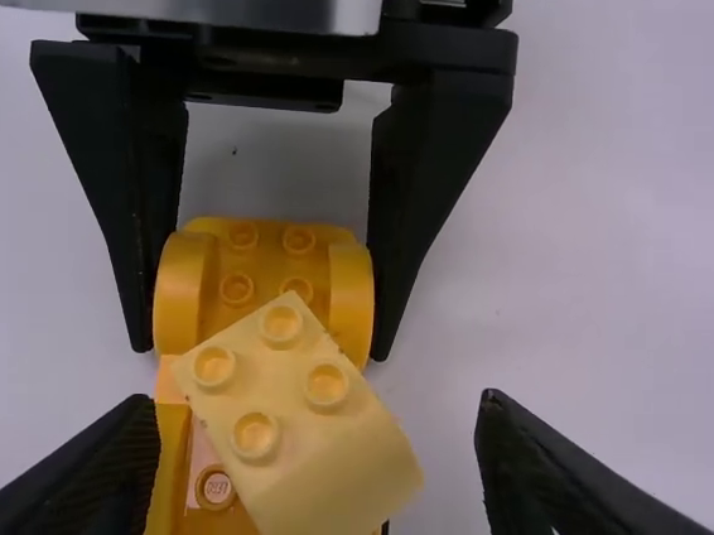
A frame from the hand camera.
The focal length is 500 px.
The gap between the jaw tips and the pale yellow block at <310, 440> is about 0.004 m.
